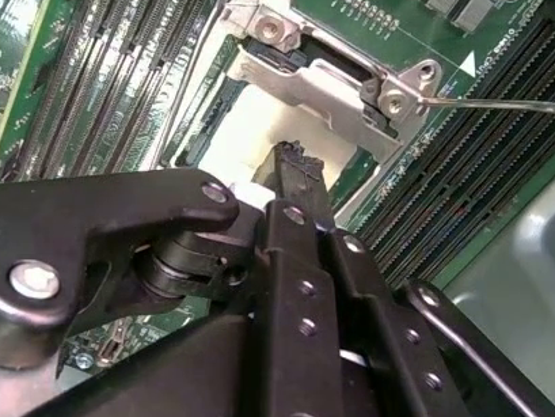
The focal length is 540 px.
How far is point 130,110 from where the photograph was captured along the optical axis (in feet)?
0.58

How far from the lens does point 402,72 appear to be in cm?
17.3

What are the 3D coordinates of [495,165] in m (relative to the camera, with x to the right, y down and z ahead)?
(0.075, -0.015, 0.188)

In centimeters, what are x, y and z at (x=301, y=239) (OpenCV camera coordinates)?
(0.5, 0.7, 11.6)

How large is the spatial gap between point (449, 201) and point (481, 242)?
2.3cm

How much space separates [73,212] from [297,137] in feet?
0.33

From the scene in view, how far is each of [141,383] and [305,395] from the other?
0.02 m

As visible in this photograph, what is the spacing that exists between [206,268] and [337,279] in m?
0.03

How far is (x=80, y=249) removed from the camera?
0.08 meters

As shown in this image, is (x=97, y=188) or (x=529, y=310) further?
(x=529, y=310)

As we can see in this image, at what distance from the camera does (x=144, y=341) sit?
23.4 cm

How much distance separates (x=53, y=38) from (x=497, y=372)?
14.1 centimetres

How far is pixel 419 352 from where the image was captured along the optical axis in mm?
95

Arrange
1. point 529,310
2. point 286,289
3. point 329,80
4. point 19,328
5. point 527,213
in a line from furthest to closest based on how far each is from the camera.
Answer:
point 527,213
point 529,310
point 329,80
point 286,289
point 19,328

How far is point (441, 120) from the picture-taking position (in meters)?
0.18

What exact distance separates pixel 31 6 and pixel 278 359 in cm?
14.2

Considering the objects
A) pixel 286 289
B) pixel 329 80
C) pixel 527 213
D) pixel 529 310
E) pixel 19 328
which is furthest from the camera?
pixel 527 213

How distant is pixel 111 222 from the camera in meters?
0.09

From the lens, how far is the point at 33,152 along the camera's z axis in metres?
0.18

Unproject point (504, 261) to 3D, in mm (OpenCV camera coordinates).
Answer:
(83, 20, 202)

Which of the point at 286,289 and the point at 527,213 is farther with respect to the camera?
the point at 527,213

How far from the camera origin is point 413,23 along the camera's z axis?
166 millimetres

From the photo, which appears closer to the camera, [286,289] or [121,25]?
[286,289]
